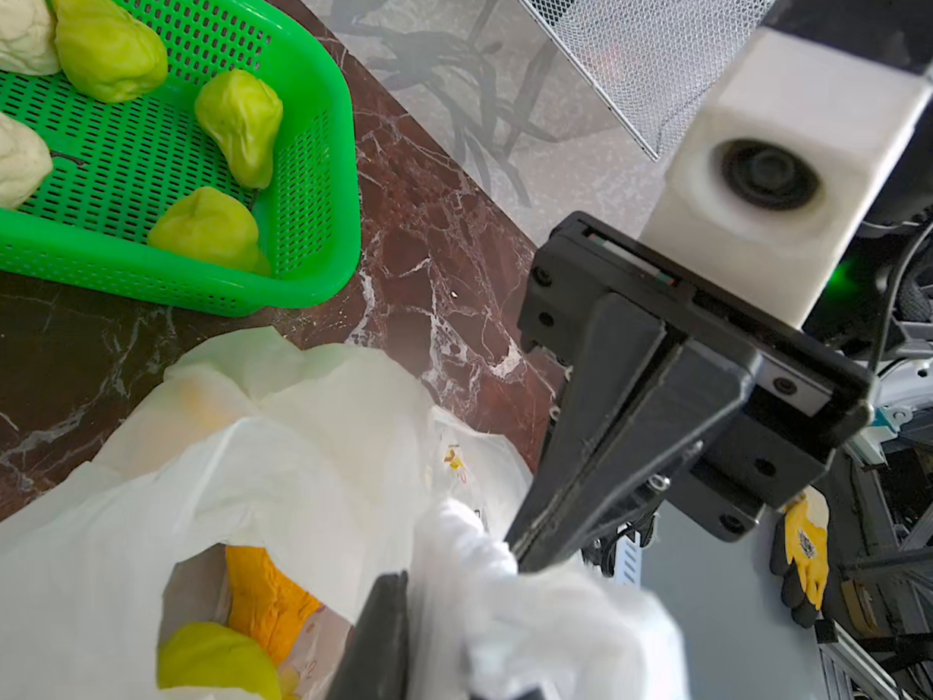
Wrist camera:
The approach depth from the fingertips to the pear @ (215, 660) is about 8.3 centimetres.
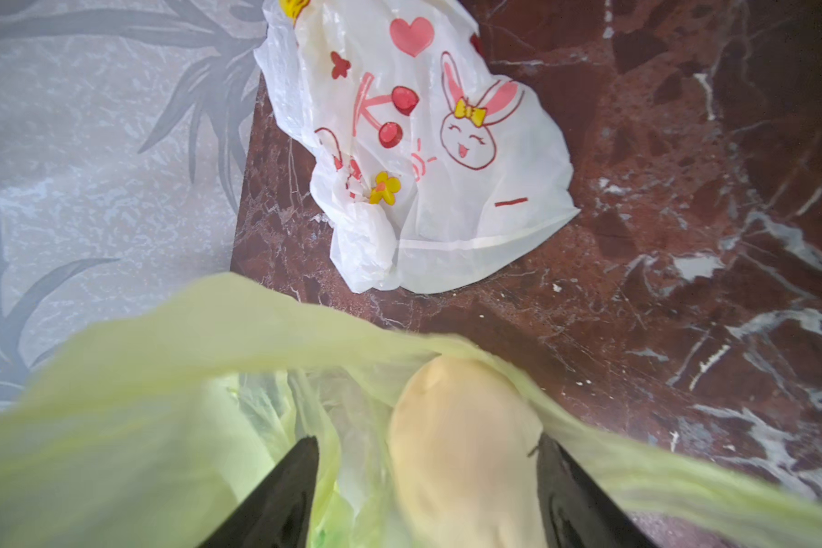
The approach depth from the fingertips to the white rabbit-print bag @ (424, 142) is about 20.1 centimetres.
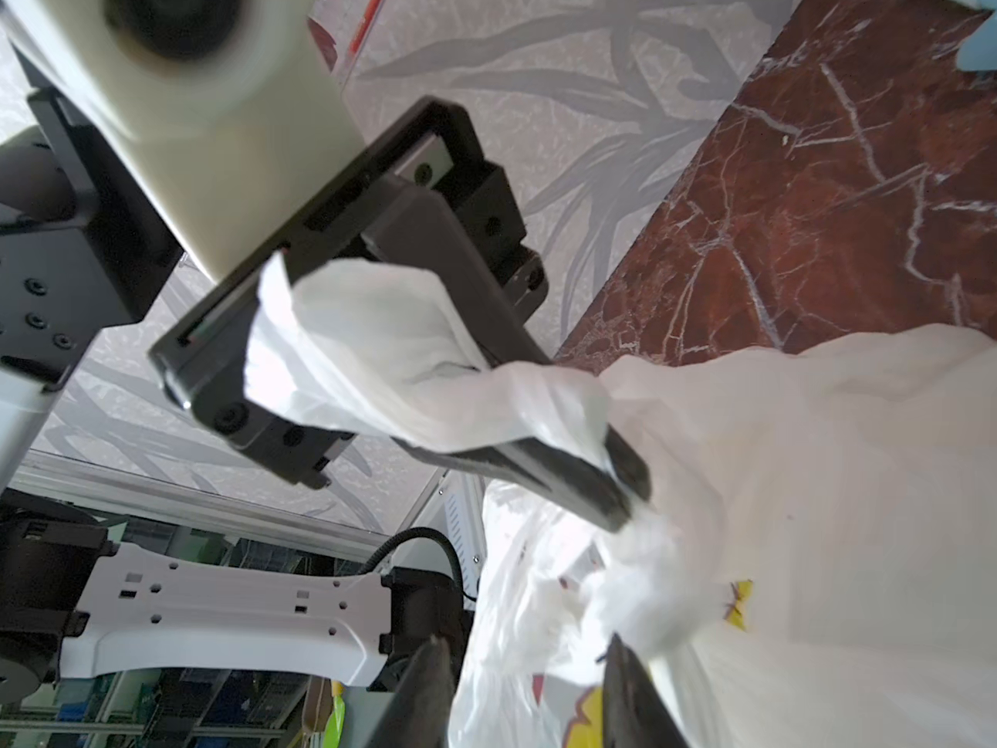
The approach depth from the fingertips to the twisted white handle @ (438, 375) is about 2.7 centimetres.
